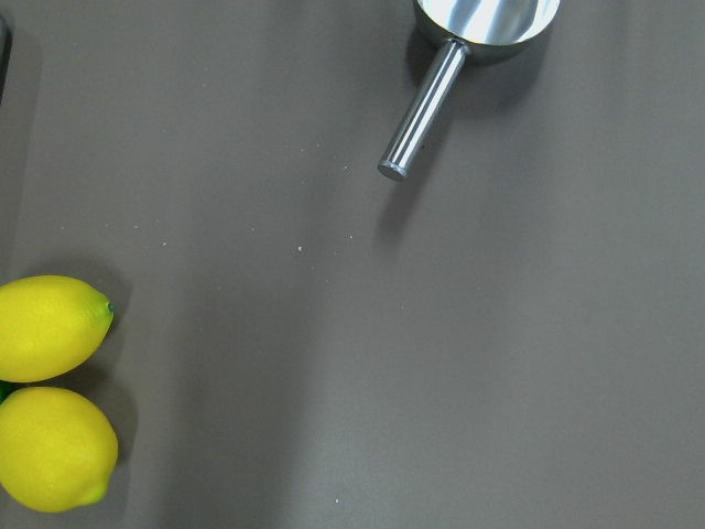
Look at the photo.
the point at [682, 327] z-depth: 35.2 centimeters.
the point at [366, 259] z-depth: 36.3 centimeters.
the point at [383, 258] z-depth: 36.2 centimeters.
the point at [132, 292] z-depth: 36.8 centimeters.
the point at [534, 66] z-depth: 36.6 centimeters.
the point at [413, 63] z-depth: 37.0 centimeters.
